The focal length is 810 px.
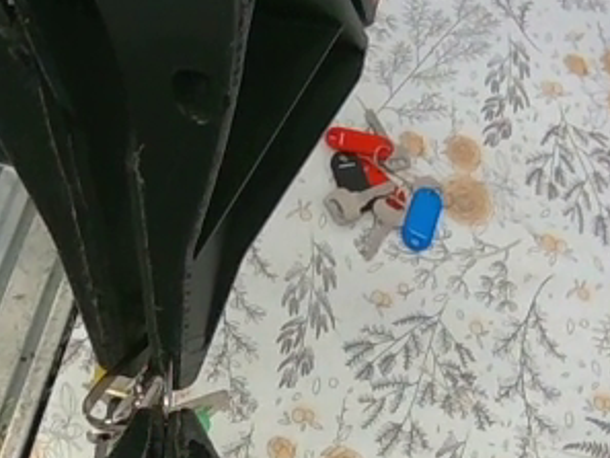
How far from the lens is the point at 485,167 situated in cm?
61.7

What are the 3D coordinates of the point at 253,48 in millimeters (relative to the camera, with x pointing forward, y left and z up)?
(146, 9, 31)

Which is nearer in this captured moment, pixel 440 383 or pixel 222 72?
pixel 222 72

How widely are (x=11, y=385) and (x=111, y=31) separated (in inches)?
15.13

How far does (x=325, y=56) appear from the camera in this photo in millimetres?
160

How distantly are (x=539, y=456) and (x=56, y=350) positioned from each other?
308 millimetres

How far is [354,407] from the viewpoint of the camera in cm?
49.8

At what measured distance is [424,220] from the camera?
1.872 feet

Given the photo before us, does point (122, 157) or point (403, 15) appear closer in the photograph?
point (122, 157)

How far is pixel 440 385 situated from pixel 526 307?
0.297 feet

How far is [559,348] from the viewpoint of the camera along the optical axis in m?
0.563

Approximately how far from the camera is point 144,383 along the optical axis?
164 mm

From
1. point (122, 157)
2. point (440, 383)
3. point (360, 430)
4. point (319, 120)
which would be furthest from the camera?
point (440, 383)

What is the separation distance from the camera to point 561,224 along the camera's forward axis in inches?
24.13

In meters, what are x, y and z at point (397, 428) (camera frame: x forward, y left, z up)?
(0.501, -0.056, -0.123)

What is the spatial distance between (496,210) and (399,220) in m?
0.077

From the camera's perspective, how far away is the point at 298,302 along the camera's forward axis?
520 mm

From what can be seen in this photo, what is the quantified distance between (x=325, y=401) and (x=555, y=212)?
235 millimetres

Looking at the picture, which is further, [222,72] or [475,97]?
[475,97]

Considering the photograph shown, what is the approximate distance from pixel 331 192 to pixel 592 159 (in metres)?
0.214

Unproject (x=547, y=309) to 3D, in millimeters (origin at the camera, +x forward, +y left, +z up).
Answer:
(575, -162, -56)

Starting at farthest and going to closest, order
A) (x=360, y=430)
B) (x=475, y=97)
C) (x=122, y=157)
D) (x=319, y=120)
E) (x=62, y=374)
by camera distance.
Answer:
(x=475, y=97) > (x=360, y=430) > (x=62, y=374) > (x=319, y=120) > (x=122, y=157)

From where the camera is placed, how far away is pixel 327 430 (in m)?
0.486
